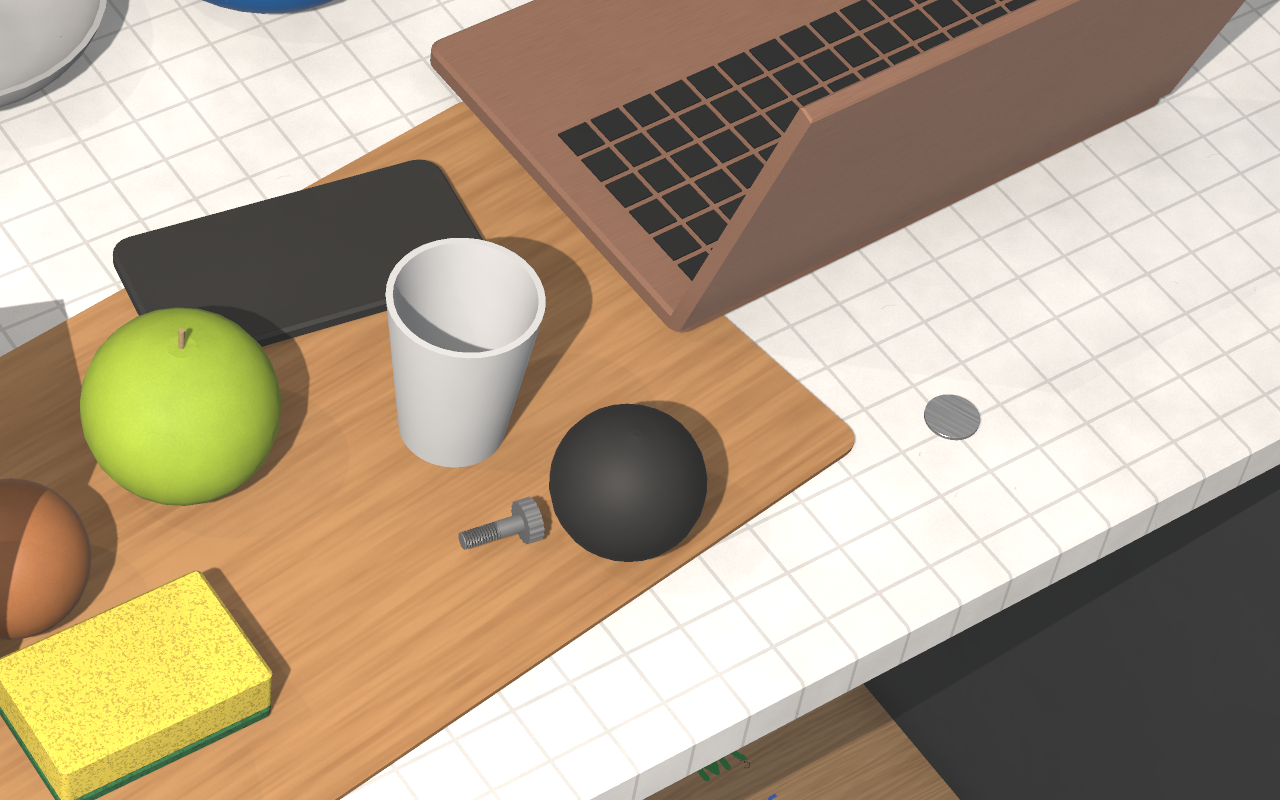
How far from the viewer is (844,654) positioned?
4.460 feet

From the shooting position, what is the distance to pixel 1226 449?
145.7cm

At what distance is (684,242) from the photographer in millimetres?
1479

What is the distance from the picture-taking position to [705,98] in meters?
1.54

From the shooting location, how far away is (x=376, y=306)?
144.1 cm

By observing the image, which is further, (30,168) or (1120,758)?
(1120,758)

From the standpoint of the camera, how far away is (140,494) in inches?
52.66

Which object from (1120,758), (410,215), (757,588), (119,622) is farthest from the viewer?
(1120,758)

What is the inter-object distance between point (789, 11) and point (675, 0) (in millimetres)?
57

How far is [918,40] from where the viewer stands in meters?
1.58

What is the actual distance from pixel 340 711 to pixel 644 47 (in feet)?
1.34

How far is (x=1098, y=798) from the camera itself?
7.298ft

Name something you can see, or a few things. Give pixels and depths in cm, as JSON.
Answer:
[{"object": "bolt", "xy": [517, 523], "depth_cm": 136.5}, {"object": "laptop", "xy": [852, 161], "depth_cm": 137.2}]

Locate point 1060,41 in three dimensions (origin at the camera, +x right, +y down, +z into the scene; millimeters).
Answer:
(182, -155, 1394)

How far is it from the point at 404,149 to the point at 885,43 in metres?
0.25

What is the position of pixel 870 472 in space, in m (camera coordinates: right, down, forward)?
(0.102, 0.032, 1.425)

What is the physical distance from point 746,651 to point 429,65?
1.196 ft

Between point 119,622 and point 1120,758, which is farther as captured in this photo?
point 1120,758
